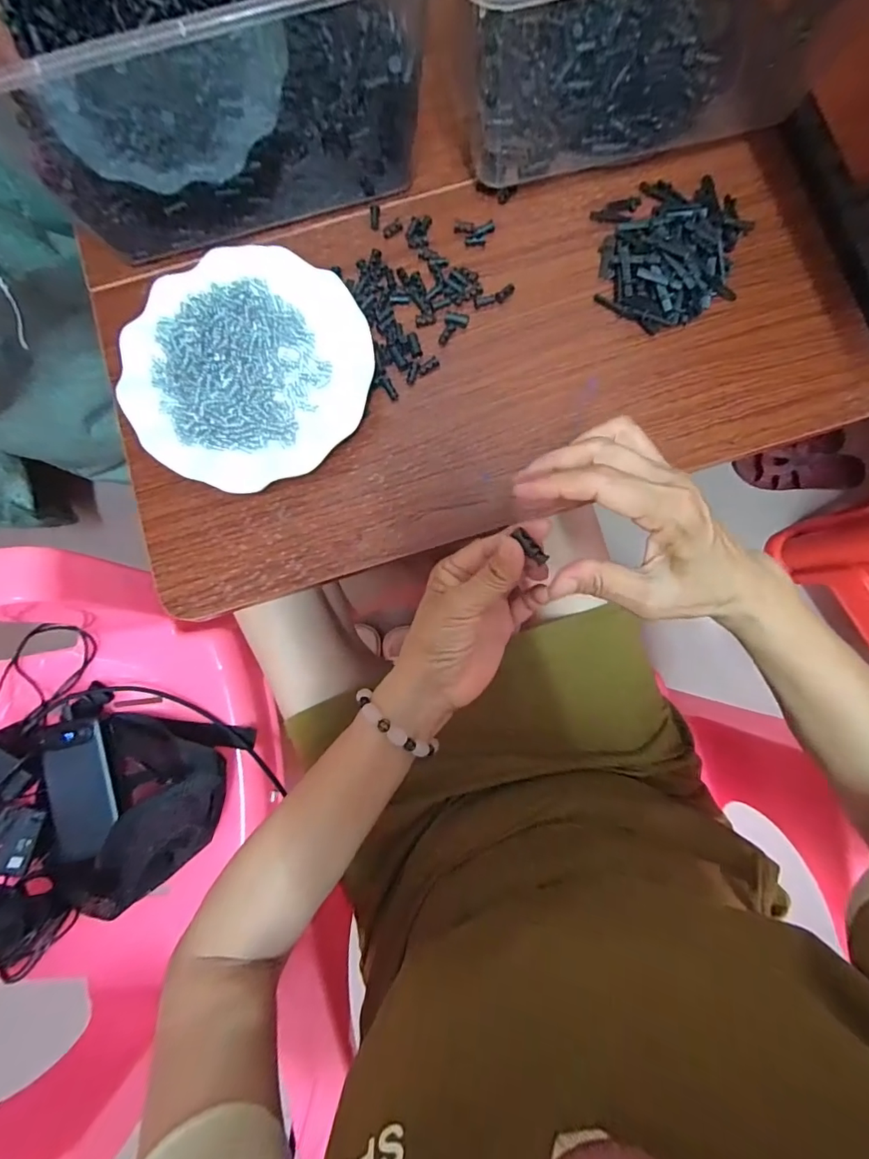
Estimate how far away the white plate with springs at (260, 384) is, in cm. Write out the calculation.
Edge pixels: (120, 369), (374, 369)
True span ≈ 19.3 cm
Span in the image = 374 - 120 = 254 px
Focal length ≈ 480 px
Distance from the camera = focal length × true span / span in the image = 480 × 19.3 / 254 = 36.5 cm
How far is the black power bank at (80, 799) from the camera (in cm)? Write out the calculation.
Edge pixels: (66, 721), (94, 857)
True span ≈ 15.9 cm
Span in the image = √((94 - 66)² + (857 - 721)²) = 139 px
Distance from the camera = focal length × true span / span in the image = 480 × 15.9 / 139 = 54.9 cm
